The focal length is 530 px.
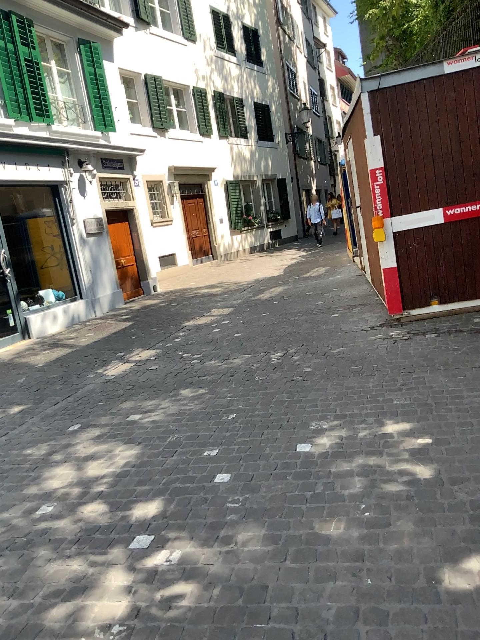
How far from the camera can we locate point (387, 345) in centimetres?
483

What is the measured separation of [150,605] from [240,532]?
52 cm

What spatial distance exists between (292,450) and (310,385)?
44.2 inches

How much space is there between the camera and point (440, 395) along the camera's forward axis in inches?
136

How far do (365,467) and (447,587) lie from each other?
0.92 meters

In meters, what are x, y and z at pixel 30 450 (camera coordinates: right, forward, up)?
(-1.54, 3.88, -0.96)

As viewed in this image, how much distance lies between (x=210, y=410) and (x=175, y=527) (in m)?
1.55

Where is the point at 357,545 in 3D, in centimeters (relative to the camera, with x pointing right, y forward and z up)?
(47, 215, -92)

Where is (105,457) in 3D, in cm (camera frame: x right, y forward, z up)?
(-90, 351, -92)

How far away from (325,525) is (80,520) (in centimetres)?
129

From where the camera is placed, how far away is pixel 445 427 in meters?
2.99

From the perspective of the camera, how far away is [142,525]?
8.54 feet

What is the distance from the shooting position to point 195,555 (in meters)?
2.30

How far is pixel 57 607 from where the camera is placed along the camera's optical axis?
6.96 feet

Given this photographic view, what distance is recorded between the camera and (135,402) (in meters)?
4.54

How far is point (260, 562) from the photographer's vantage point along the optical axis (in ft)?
7.11

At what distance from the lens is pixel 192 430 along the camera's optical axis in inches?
146

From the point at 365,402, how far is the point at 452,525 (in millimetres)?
1463
